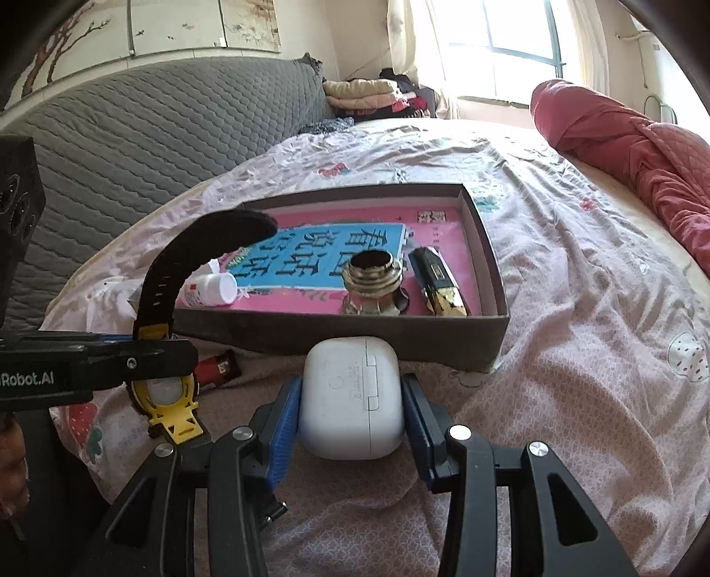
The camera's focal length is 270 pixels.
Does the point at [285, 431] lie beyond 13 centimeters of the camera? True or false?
False.
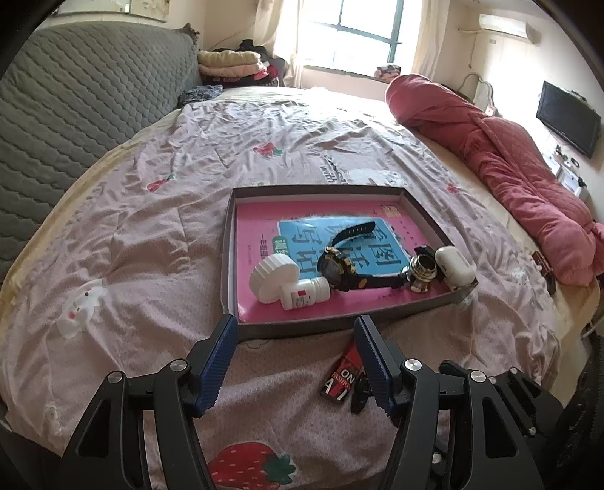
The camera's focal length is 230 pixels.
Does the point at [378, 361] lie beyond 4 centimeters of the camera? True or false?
True.
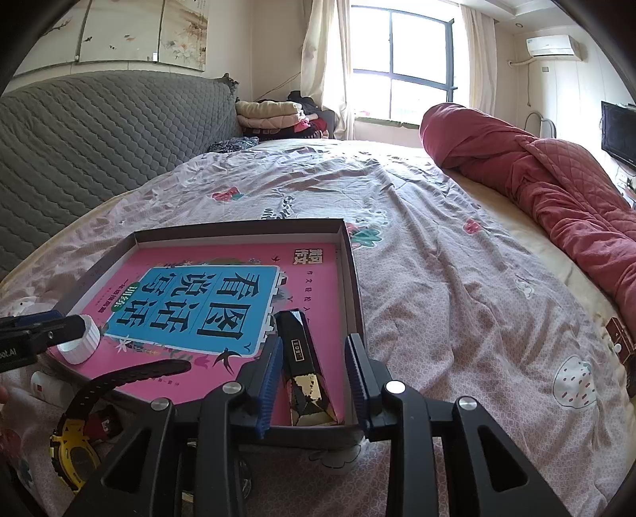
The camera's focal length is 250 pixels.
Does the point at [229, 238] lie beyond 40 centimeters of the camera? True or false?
False.
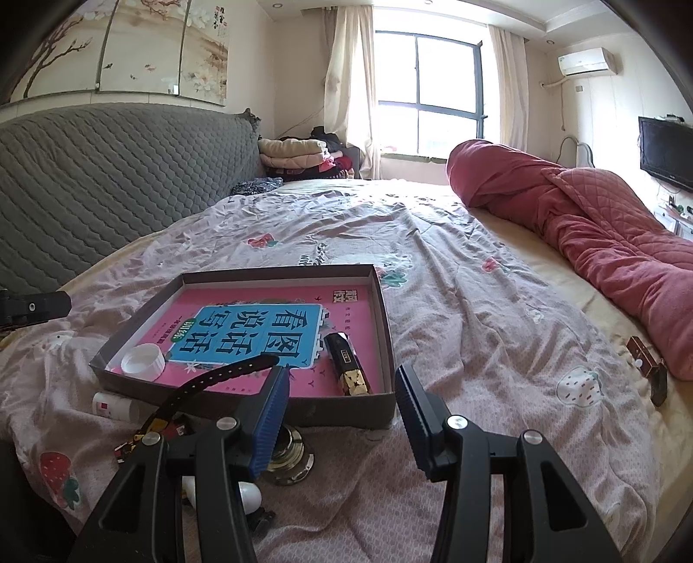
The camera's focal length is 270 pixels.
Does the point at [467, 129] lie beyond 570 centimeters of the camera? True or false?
False.
